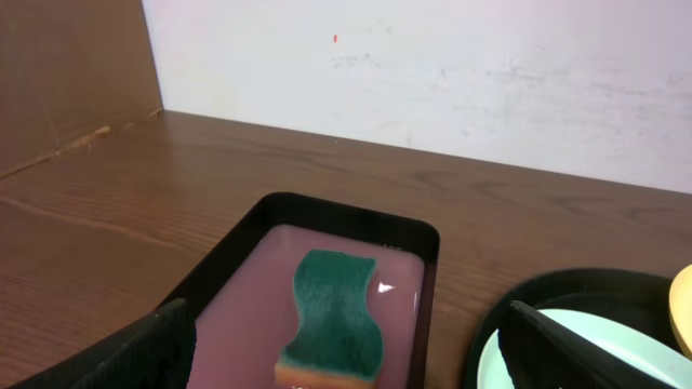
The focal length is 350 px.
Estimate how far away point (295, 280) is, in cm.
29.2
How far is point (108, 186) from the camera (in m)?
0.451
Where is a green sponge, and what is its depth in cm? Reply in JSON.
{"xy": [330, 358], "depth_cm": 23.3}
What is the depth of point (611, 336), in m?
0.276
